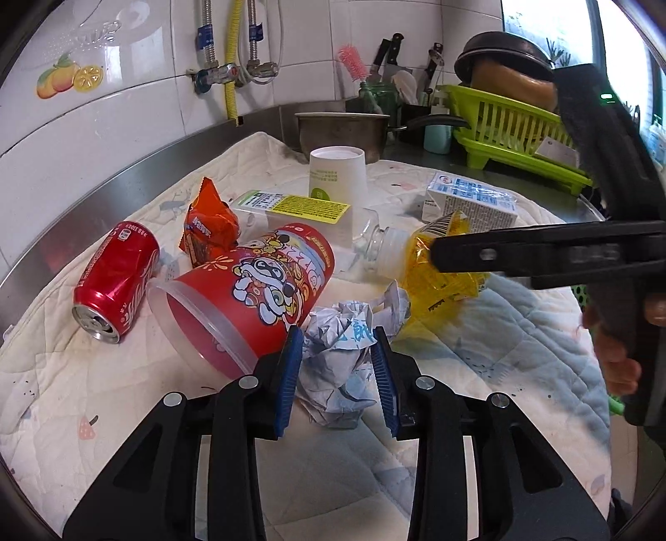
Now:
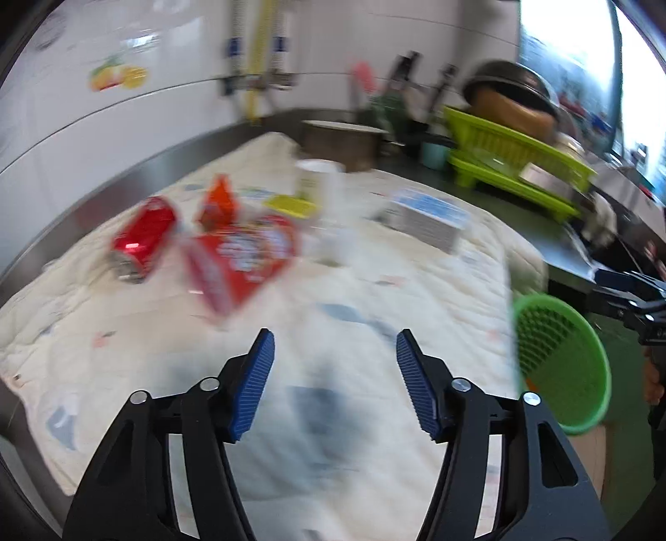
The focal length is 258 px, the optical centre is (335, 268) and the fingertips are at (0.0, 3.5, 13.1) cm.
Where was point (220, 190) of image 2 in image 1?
[209, 199]
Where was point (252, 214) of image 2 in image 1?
[257, 228]
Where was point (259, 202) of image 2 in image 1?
[262, 210]
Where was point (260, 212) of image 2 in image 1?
[268, 223]
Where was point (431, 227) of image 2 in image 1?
[481, 216]
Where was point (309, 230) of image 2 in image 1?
[338, 239]
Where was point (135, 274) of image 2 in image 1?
[112, 331]
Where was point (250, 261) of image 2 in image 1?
[277, 299]
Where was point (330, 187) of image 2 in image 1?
[356, 177]
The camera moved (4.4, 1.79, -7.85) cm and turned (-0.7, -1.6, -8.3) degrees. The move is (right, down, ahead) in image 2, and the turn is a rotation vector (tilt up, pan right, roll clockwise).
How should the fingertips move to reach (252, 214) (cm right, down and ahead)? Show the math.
Match in image 1: (257, 228)
Lens distortion: too large to triangulate
Depth ≈ 28.5 cm
Right of the camera ≈ -9.7 cm
Down from the camera ≈ -6.4 cm
Offset = (right, down, depth) - fingertips = (-9.7, -6.4, 28.5) - (0.0, 3.5, 13.1) = (-9.7, -9.9, 15.4) cm
Would closing now pinch that exact spot? no
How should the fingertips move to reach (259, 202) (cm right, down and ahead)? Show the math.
Match in image 1: (262, 210)
Lens distortion: too large to triangulate
Depth ≈ 29.0 cm
Right of the camera ≈ -9.0 cm
Down from the camera ≈ -7.9 cm
Offset = (right, down, depth) - fingertips = (-9.0, -7.9, 29.0) - (0.0, 3.5, 13.1) = (-9.0, -11.4, 15.9) cm
Would closing now pinch that exact spot? no
